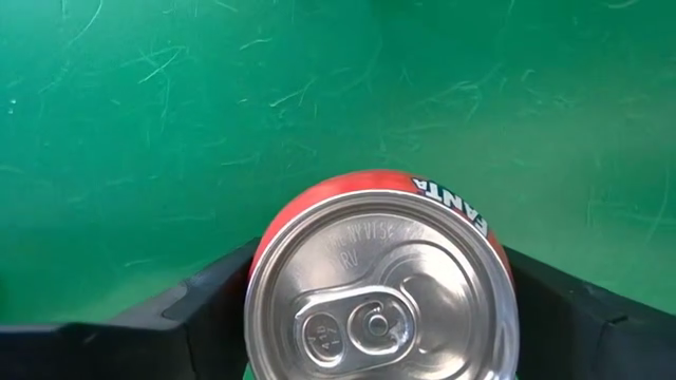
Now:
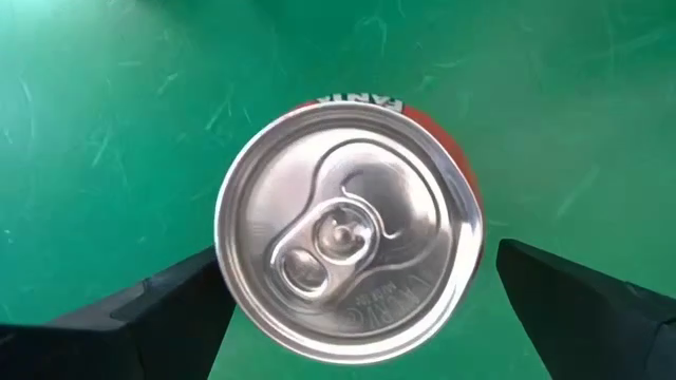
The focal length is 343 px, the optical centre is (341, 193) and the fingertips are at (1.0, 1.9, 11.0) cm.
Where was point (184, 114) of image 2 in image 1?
[255, 80]
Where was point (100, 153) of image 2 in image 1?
[153, 74]
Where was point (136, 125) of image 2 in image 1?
[203, 66]
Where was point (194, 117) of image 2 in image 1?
[264, 89]
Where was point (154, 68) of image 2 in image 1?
[248, 22]
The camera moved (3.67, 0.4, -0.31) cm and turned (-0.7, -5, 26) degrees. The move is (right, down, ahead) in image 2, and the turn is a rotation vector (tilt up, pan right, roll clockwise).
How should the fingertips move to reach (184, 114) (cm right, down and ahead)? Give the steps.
Match in image 1: (255, 80)
Lens distortion: small
With the camera's turn undone = (255, 80) rotated by (0.7, 5, -26) degrees = (244, 120)
Parallax in x = 244 − 184 = 60 px
Pixels from centre = 244 − 341 = -97 px
Depth = (focal length × move right − pixels from centre × move ahead) / parallax = (343 × 3.67 − (-97) × (-0.31)) / 60 = (1258.81 − 30.07) / 60 = 1228.74 / 60 = 20.5 cm
Right of the camera = (x − centre x) × depth / focal length = (184 − 341) × 20.5 / 343 = -9.4 cm
Down from the camera = (y − centre y) × depth / focal length = (114 − 193) × 20.5 / 343 = -4.7 cm
Offset = (right, down, depth) − fingertips = (-9.4, -4.7, 20.5) − (1.0, 1.9, 11.0) = (-10.4, -6.6, 9.5) cm
Is that point where the fingertips would close? no
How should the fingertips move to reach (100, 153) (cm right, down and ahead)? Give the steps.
Match in image 1: (153, 74)
Lens distortion: small
With the camera's turn undone = (153, 74) rotated by (0.7, 5, -26) degrees = (157, 159)
Parallax in x = 157 − 100 = 57 px
Pixels from centre = 157 − 341 = -184 px
Depth = (focal length × move right − pixels from centre × move ahead) / parallax = (343 × 3.67 − (-184) × (-0.31)) / 57 = (1258.81 − 57.04) / 57 = 1201.77 / 57 = 21.1 cm
Right of the camera ≈ -15.0 cm
Down from the camera ≈ -2.5 cm
Offset = (right, down, depth) − fingertips = (-15.0, -2.5, 21.1) − (1.0, 1.9, 11.0) = (-16.0, -4.4, 10.1) cm
Is that point where the fingertips would close? no
